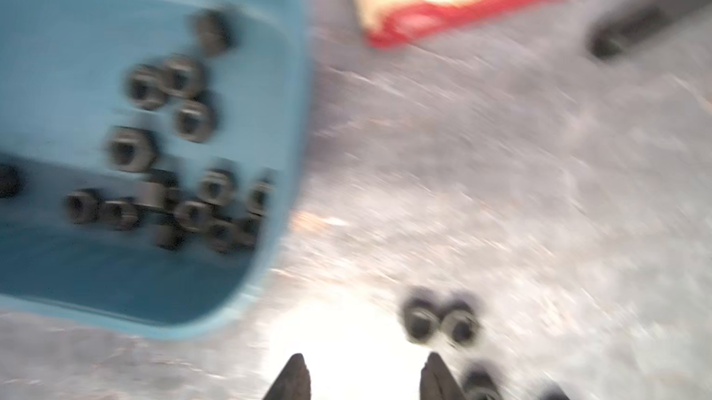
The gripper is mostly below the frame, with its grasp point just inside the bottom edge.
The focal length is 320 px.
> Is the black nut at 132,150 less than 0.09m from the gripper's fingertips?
No.
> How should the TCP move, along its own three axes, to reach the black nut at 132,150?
Left by 0.132m, up by 0.029m, forward by 0.109m.
